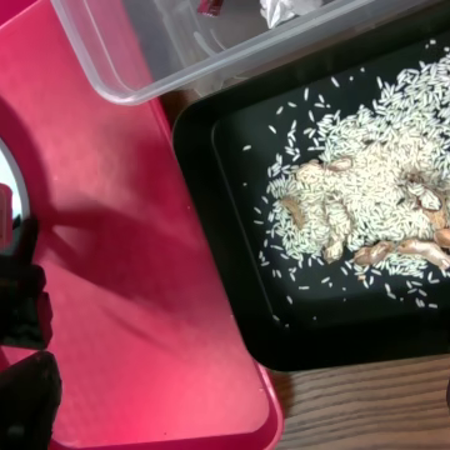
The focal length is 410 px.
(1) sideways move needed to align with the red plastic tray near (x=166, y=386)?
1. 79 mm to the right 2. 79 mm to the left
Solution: 2.
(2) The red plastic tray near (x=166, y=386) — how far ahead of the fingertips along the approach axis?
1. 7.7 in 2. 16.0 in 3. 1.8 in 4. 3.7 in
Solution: 1.
